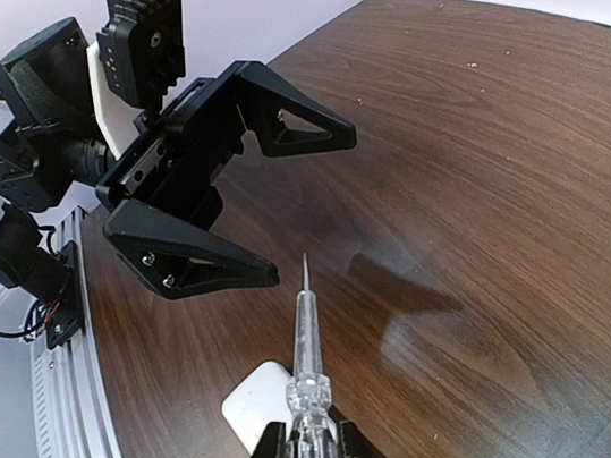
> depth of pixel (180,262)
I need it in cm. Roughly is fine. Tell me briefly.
Maybe 19 centimetres.
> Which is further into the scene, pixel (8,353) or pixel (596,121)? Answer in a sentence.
That's pixel (8,353).
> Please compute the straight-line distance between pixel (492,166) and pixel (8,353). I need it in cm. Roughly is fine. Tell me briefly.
Somewhere around 67 centimetres.
